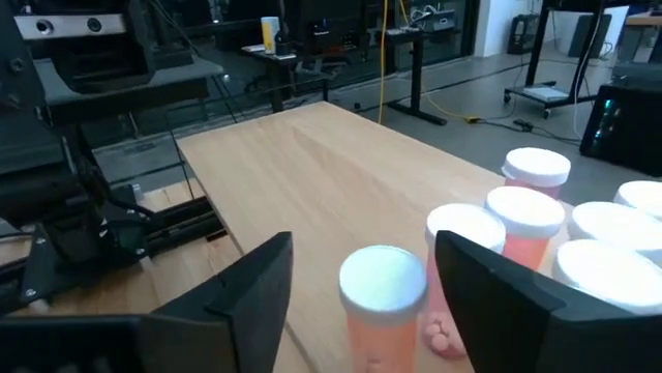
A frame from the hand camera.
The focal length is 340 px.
(1) Determine whether the white-capped orange bottle is within 3.4 cm of the end-effector fingertips. Yes or no?
Solution: Yes.
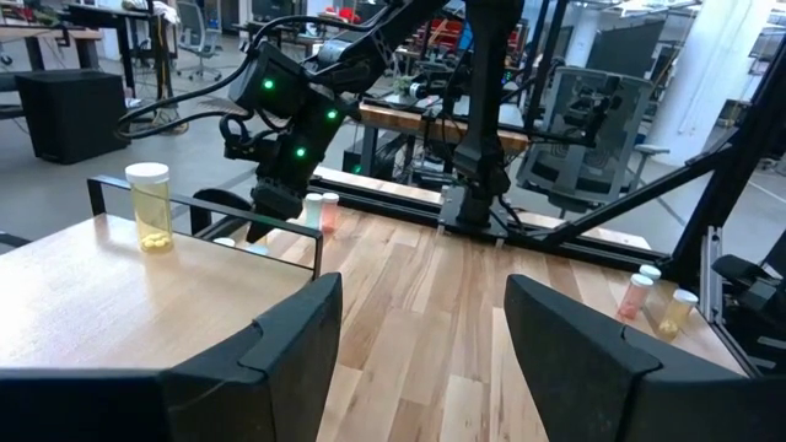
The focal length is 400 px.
(2) Determine whether the yellowish bottle is within 40 cm of the end-effector fingertips. Yes or no?
Solution: Yes.
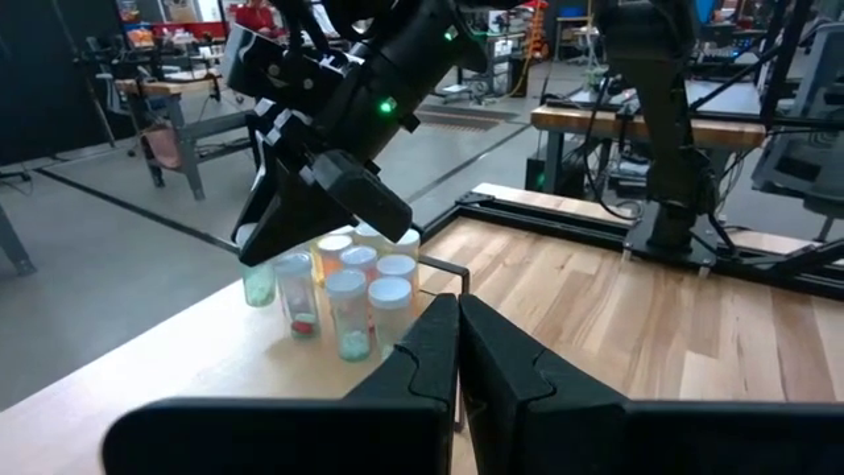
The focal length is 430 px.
(3) Determine whether the medicine bottles at <346, 285> is within 7 cm of the end-effector fingertips. Yes or no?
Solution: No.
